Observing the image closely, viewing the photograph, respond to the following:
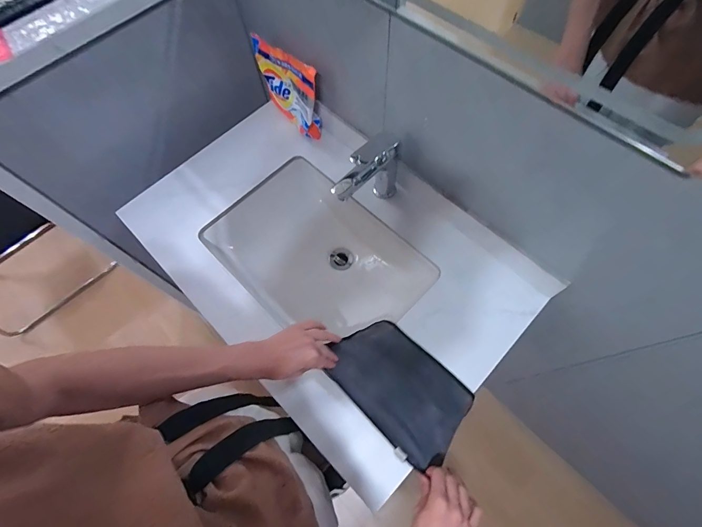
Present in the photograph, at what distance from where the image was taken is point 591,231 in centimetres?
57.6

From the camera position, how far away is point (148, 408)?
470 millimetres

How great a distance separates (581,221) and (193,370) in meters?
0.632

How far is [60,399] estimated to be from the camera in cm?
37.7

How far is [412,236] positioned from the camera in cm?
76.3

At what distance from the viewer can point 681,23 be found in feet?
2.265

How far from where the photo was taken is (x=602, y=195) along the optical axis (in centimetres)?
54.6

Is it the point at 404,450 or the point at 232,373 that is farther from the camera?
the point at 404,450

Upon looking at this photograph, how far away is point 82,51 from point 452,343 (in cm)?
81.7

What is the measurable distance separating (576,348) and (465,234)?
0.303 m

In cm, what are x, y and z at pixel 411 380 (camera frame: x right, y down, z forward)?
(10.4, 19.9, 60.7)

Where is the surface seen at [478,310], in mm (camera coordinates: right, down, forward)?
(229, 84, 639)

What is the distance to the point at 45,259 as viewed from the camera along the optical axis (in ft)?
5.116

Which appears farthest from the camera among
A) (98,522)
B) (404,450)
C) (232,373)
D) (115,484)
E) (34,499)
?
(404,450)

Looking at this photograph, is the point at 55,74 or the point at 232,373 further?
the point at 55,74

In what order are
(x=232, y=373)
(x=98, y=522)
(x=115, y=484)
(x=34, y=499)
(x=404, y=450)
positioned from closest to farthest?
(x=34, y=499) < (x=98, y=522) < (x=115, y=484) < (x=232, y=373) < (x=404, y=450)

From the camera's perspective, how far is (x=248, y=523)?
38.5 cm

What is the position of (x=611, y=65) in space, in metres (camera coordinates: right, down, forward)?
(0.576, -0.438, 0.787)

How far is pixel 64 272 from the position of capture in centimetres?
153.3

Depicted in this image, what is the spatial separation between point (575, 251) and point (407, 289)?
0.303 meters

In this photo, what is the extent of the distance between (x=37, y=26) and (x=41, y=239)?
1327 mm

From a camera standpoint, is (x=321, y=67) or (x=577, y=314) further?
(x=321, y=67)

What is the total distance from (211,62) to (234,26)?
0.315 feet
